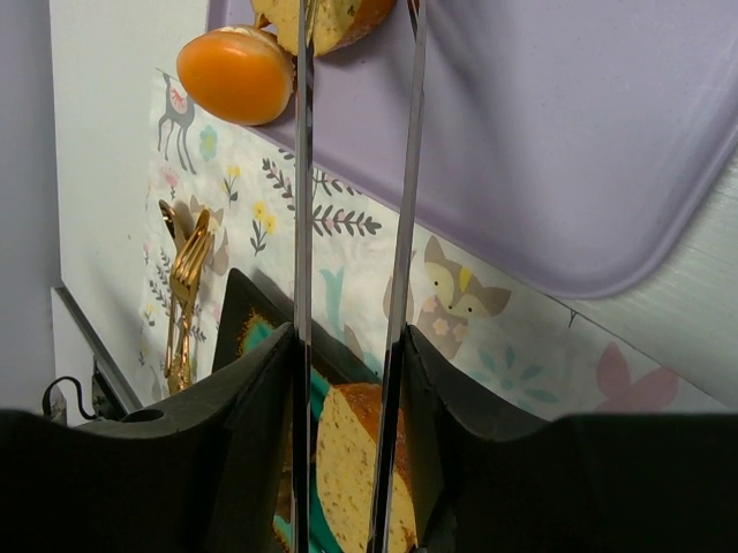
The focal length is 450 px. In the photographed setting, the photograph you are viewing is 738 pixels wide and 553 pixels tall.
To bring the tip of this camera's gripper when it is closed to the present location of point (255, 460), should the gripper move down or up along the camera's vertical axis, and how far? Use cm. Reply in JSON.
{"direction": "down", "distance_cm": 1.9}

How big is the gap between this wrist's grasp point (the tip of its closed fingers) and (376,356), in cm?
11.7

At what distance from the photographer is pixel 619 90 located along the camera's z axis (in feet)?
0.521

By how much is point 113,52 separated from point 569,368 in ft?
1.625

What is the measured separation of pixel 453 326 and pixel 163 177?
321mm

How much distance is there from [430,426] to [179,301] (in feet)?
1.295

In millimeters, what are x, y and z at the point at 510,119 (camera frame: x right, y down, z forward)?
(59, -68, 187)

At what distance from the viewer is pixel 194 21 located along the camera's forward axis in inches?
13.15

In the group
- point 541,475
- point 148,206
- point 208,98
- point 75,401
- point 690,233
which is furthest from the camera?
point 75,401

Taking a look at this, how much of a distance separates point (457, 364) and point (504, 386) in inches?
1.03

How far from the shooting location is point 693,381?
0.528 ft

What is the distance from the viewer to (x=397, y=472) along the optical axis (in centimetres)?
19.8

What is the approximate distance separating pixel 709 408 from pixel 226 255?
318mm

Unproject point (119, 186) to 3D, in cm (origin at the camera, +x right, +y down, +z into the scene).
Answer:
(-27.3, -10.7, 49.0)

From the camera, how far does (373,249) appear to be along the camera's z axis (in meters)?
0.253

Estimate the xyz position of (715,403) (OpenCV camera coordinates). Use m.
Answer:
(0.122, 0.043, 0.158)

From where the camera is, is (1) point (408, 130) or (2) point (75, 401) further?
(2) point (75, 401)

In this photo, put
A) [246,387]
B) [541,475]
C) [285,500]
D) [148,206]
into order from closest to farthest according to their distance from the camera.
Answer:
[541,475], [246,387], [285,500], [148,206]

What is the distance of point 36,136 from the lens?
629 millimetres

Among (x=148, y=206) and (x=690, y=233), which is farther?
(x=148, y=206)

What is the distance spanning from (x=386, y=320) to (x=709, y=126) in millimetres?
165

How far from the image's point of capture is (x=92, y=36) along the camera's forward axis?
0.466 m

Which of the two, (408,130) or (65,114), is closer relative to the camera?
(408,130)

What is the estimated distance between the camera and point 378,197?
240 mm

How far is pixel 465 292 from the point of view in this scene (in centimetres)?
21.8

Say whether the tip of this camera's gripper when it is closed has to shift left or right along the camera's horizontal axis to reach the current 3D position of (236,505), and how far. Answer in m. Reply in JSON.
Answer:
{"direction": "left", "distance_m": 0.017}

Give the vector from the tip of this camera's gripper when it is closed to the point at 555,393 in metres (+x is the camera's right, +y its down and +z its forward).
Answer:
(0.087, 0.031, 0.047)
